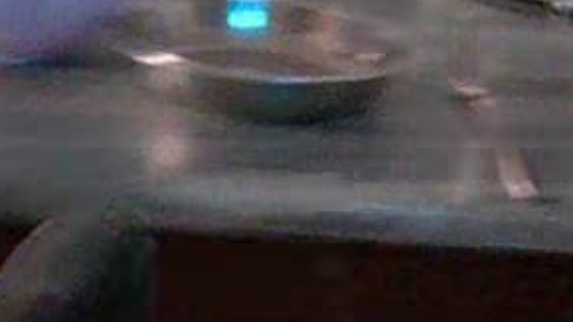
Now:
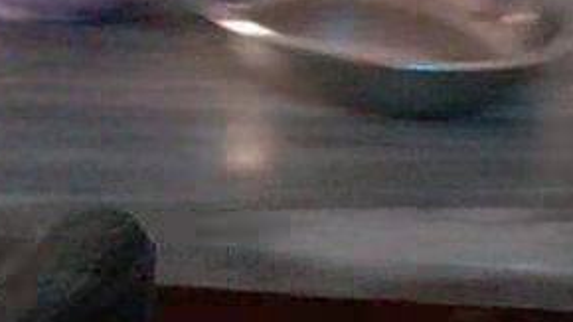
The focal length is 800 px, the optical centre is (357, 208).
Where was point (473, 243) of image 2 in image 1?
[307, 194]
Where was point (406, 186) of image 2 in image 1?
[266, 162]
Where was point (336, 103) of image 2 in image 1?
[225, 114]
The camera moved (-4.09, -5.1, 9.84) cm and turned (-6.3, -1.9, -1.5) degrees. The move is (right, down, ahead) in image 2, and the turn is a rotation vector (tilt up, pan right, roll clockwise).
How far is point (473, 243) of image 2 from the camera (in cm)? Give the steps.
Match in image 1: (307, 194)
Lens distortion: small
Corrected for the turn = (307, 194) rotated by (6.3, 1.9, 1.5) degrees = (335, 105)
Disparity in x = 335 - 473 = -138 px
Pixels from centre = 335 - 357 = -22 px
Depth = (focal length · move right - pixels from centre · move ahead) / disparity = (800 · (-4.09) - (-22) · 9.84) / (-138) = (-3272 - (-216.48)) / (-138) = -3055.52 / (-138) = 22.1 cm
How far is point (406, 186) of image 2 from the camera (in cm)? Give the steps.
Match in image 1: (266, 162)
Lens distortion: small
Corrected for the turn = (266, 162) rotated by (6.3, 1.9, 1.5) degrees = (294, 71)
Disparity in y = 71 - 186 = -115 px
Pixels from centre = 71 - 208 = -137 px
Depth = (focal length · move down - pixels from centre · move ahead) / disparity = (800 · (-5.1) - (-137) · 9.84) / (-115) = (-4080 - (-1348.08)) / (-115) = -2731.92 / (-115) = 23.8 cm
